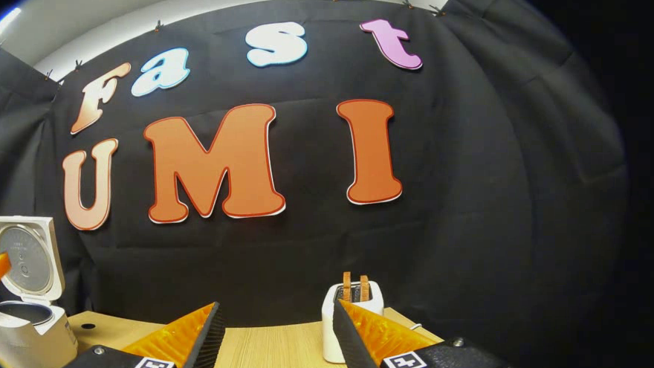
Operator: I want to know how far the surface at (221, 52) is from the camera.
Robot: 0.585 meters from the camera.
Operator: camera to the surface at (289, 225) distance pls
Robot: I'd estimate 0.557 meters.
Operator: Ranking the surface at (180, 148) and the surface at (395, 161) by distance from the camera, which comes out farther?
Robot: The surface at (395, 161) is further.
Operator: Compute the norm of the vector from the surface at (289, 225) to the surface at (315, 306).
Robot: Roughly 0.274 meters in a straight line.
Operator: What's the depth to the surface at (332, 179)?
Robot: It's about 0.584 meters away.
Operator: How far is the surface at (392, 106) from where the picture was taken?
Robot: Approximately 0.634 meters.
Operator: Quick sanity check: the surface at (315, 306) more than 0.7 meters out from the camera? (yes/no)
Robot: No
